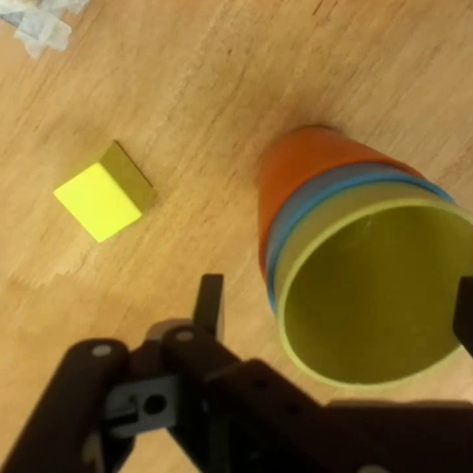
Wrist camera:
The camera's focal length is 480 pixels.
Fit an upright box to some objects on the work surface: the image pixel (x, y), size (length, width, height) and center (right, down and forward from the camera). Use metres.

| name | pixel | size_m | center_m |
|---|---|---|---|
| yellow cube | [112, 194] | [0.034, 0.033, 0.029] | [-0.065, -0.024, 0.247] |

